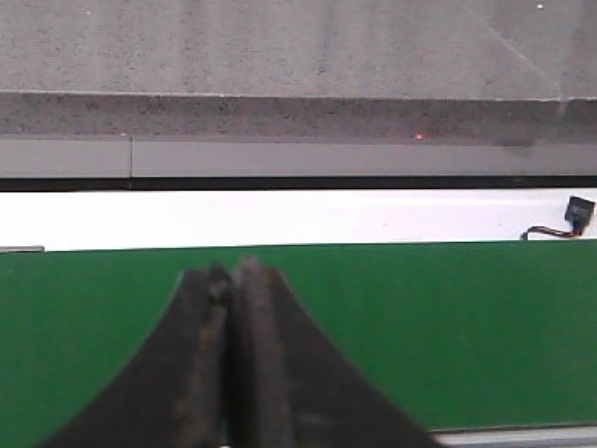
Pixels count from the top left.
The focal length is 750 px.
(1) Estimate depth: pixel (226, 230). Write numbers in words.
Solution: sixty-two centimetres
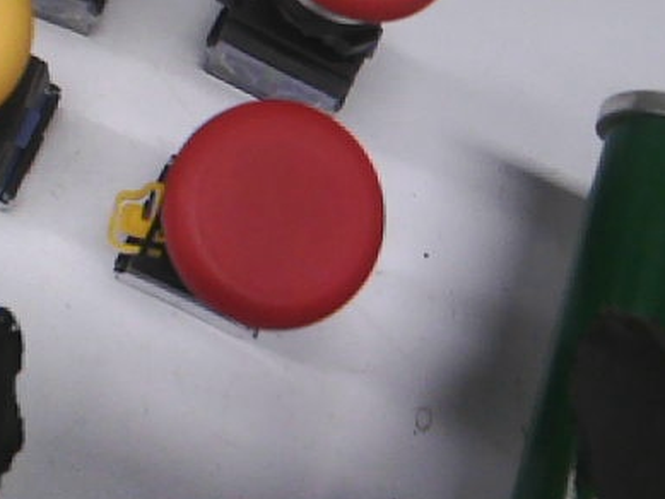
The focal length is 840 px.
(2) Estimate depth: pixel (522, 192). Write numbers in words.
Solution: twenty-four centimetres
